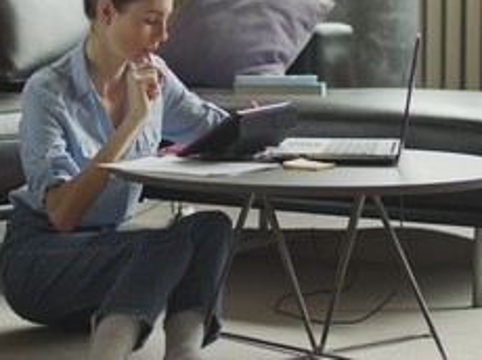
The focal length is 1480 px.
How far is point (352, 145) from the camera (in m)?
2.402
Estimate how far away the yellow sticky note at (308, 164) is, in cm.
227.9
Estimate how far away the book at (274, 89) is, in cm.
318.2
